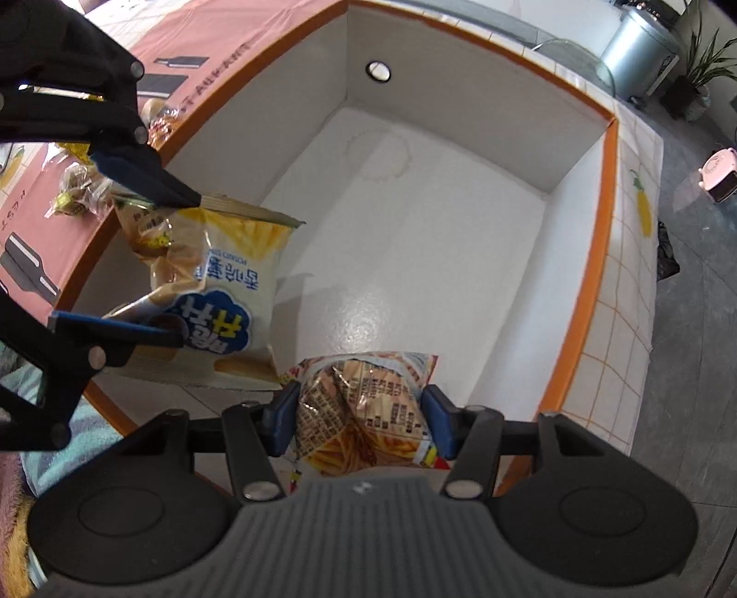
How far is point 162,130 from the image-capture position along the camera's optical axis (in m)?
0.239

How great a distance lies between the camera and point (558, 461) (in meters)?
0.060

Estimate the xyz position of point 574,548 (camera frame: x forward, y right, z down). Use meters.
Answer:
(0.037, 0.034, 0.038)

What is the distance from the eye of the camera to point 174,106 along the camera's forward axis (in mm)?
288

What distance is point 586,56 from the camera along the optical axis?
96.9cm

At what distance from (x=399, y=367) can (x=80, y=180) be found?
1.044 feet

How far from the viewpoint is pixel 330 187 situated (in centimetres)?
26.3

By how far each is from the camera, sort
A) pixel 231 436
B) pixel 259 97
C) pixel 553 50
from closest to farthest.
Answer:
pixel 231 436, pixel 259 97, pixel 553 50

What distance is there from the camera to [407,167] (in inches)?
10.61

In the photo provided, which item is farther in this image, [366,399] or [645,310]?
[645,310]

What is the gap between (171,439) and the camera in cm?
6.9

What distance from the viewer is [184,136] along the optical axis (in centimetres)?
14.5

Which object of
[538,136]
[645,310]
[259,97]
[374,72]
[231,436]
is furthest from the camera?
[645,310]

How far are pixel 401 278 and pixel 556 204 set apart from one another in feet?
0.460

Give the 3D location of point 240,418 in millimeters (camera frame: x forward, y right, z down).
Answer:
(86, -33, 29)

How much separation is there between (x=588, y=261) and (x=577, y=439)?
4.42 inches

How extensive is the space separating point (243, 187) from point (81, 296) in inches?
5.36

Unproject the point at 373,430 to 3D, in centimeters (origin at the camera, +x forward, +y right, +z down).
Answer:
(11.5, 0.3, 4.2)

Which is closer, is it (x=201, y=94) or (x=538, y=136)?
(x=538, y=136)

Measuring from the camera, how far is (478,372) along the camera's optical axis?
9.10 inches

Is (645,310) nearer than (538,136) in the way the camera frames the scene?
No

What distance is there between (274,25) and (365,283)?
1.256 feet

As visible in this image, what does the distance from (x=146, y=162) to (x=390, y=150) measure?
21.7 centimetres
